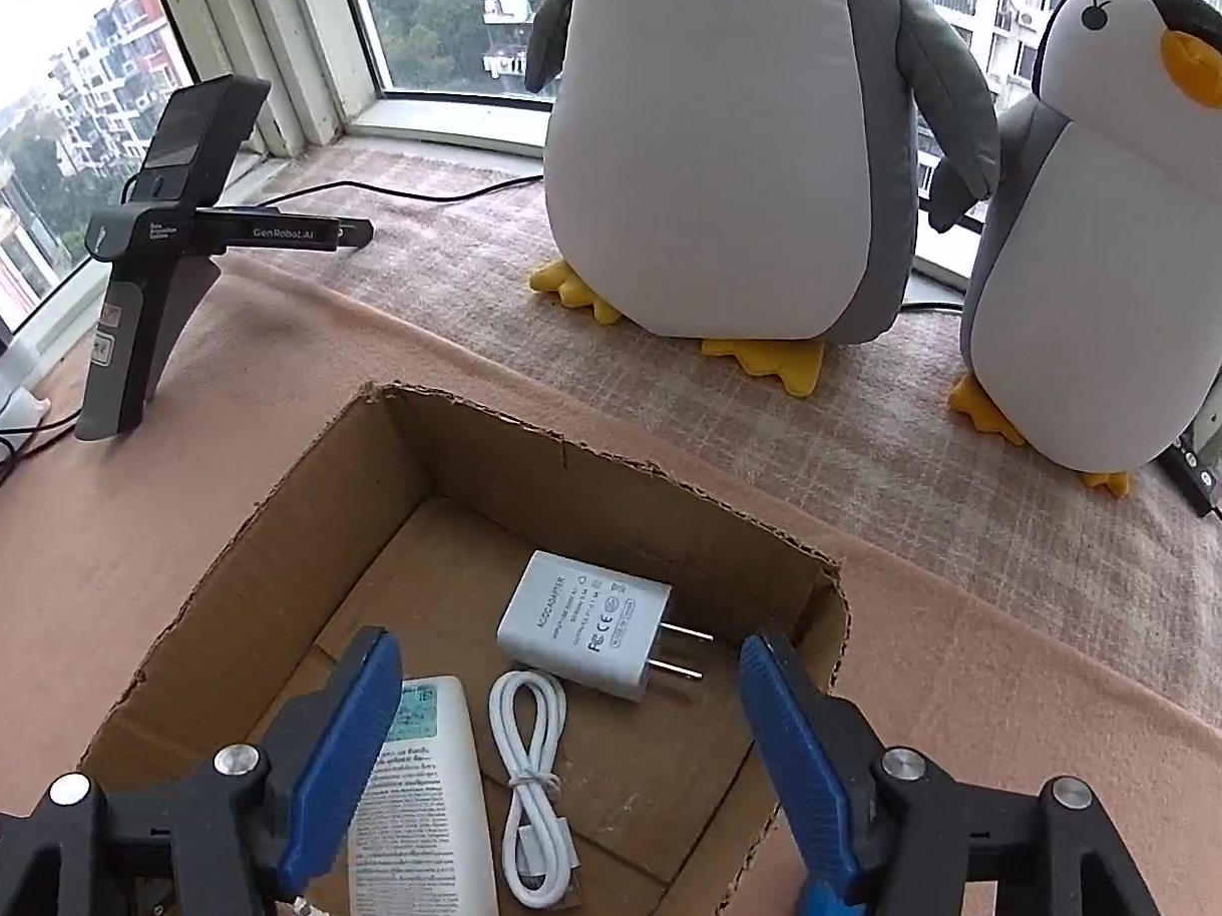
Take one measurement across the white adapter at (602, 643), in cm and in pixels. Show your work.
Real span ≈ 3.6 cm
Endpoints: (589, 685), (626, 574)
Span in the image = √((626 − 589)² + (685 − 574)²) = 117 px
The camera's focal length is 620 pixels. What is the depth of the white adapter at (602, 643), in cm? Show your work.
Depth = focal length × real span ÷ span in the image = 620 × 3.6 ÷ 117 = 19.1 cm
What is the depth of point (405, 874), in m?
0.143
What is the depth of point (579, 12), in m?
0.195
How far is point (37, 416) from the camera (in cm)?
32.6
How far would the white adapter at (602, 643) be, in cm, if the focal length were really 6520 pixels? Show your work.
Depth = focal length × real span ÷ span in the image = 6520 × 3.6 ÷ 117 = 200.6 cm
